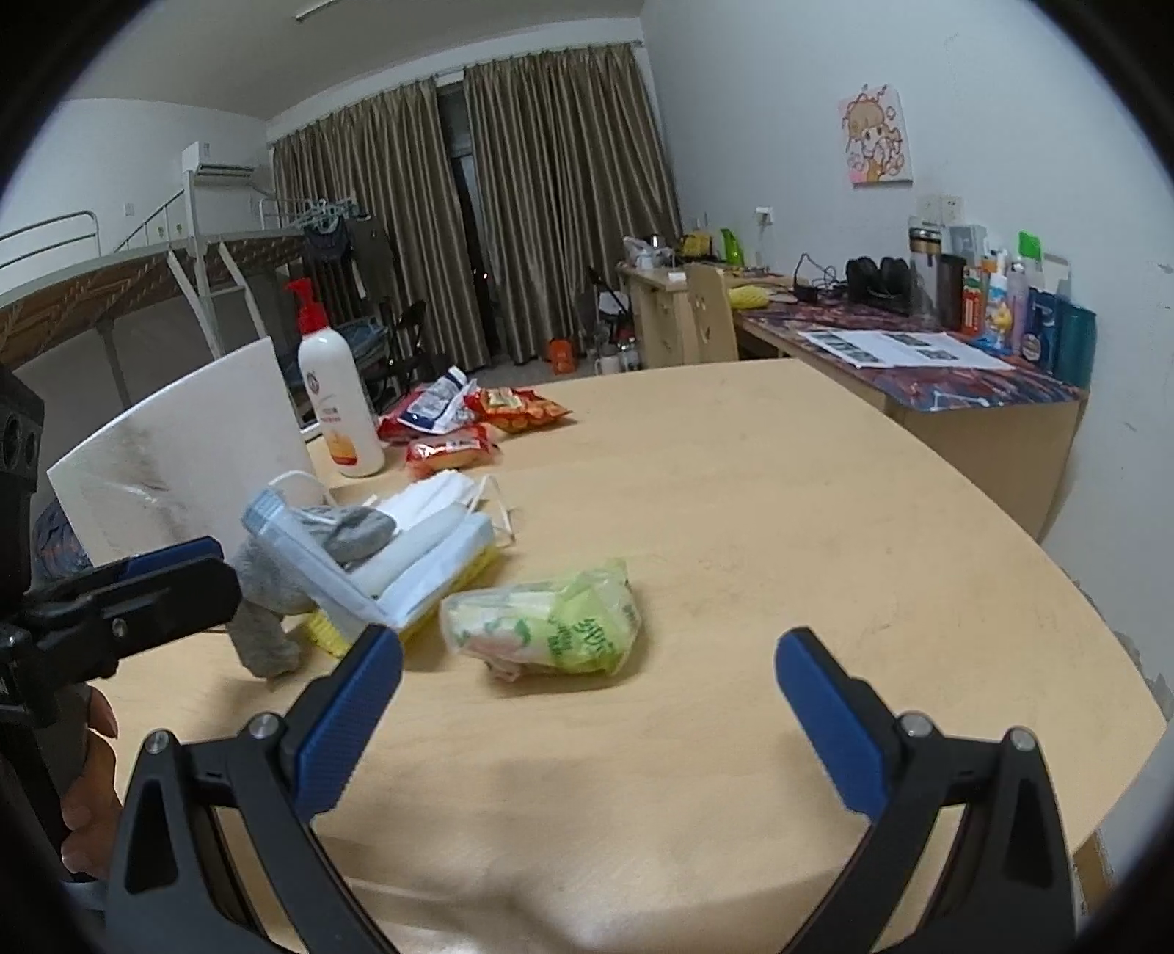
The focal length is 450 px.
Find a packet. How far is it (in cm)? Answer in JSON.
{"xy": [547, 624], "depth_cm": 15.8}
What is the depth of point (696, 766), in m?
0.14
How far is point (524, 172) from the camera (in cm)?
265.7
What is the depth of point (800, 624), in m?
0.18
